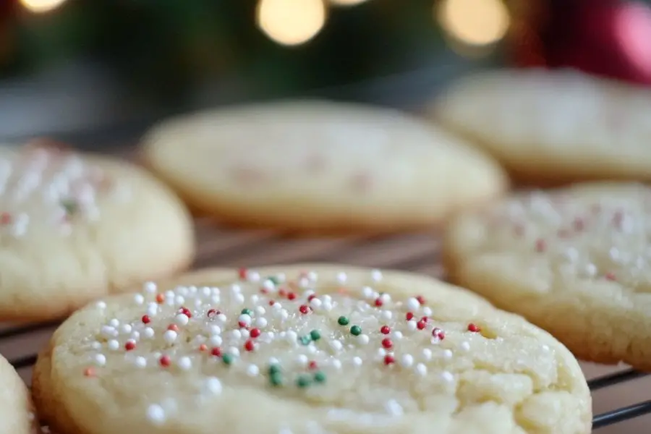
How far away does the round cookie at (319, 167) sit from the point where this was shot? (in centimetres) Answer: 22.2 cm, roughly.
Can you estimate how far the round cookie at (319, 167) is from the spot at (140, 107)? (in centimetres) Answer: About 7.6 cm apart.
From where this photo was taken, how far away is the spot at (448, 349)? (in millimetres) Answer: Somewhere near 160 mm.
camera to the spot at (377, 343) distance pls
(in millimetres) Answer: Looks like 161 mm.
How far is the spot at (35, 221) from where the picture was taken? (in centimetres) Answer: It's roughly 18.9 cm from the lens.
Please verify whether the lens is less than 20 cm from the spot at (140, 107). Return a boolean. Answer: false
